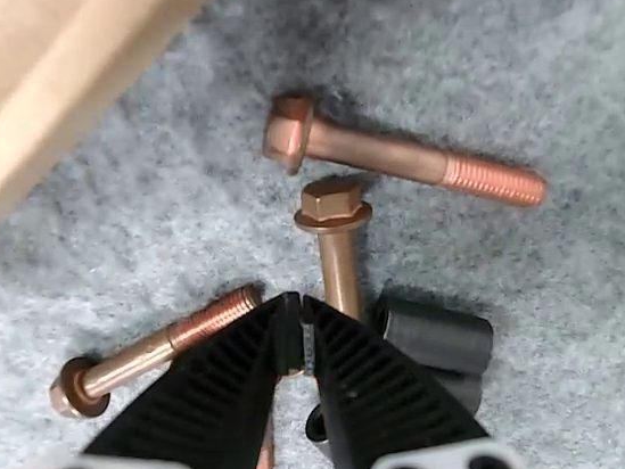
[request] Is pixel (x=270, y=122) or the black sleeve at (x=436, y=337) the nearer one? Answer in JSON.
[reply] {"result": "pixel (x=270, y=122)"}
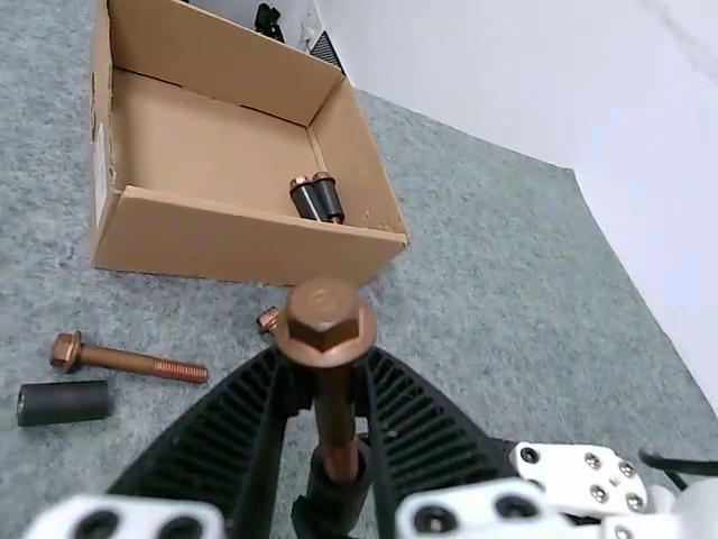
[request] Is the bolt at (x=327, y=321) or pixel (x=467, y=374) the nearer one? Answer in JSON.
[reply] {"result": "bolt at (x=327, y=321)"}
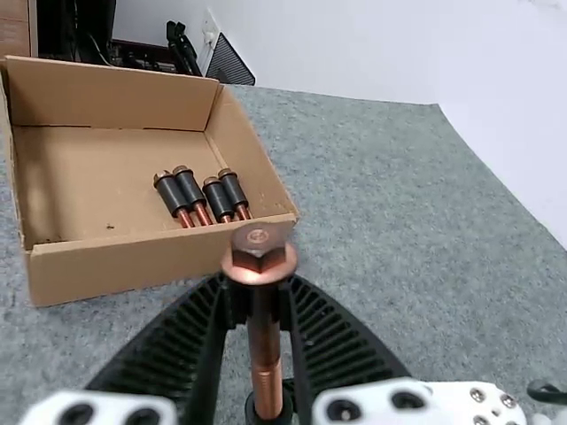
[request] Is pixel (x=159, y=163) or the copper bolt at (x=259, y=293) the nearer one? Answer in JSON.
[reply] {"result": "copper bolt at (x=259, y=293)"}
